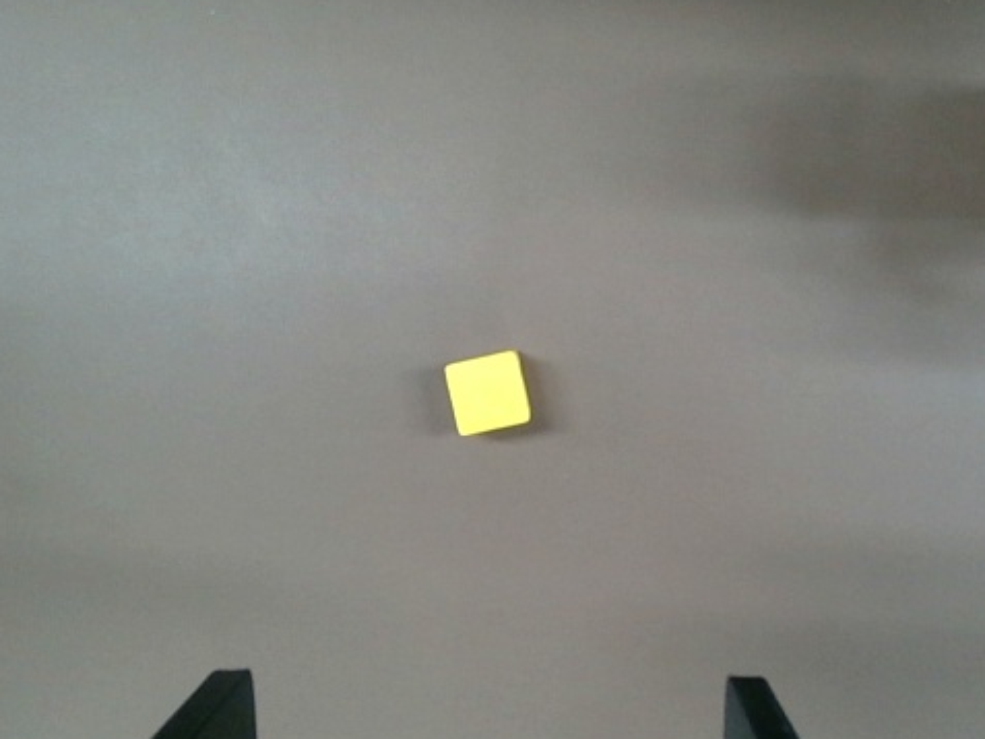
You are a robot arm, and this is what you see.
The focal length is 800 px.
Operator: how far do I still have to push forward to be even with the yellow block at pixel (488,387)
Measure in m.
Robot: approximately 0.386 m
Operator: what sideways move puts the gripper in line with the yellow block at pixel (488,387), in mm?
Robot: left by 28 mm
